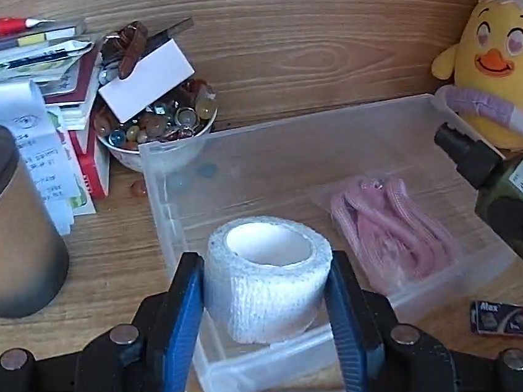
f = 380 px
Quick check: width of the white gauze roll (centimetres)? about 3.5 centimeters
What's the as-the-crow-flies distance from the white gauze roll at pixel column 267, row 268 to the yellow plush chick at pixel column 514, row 59 (centimetres)? about 35.4 centimeters
What's nearer the camera in this picture, the yellow plush chick or the white gauze roll? the white gauze roll
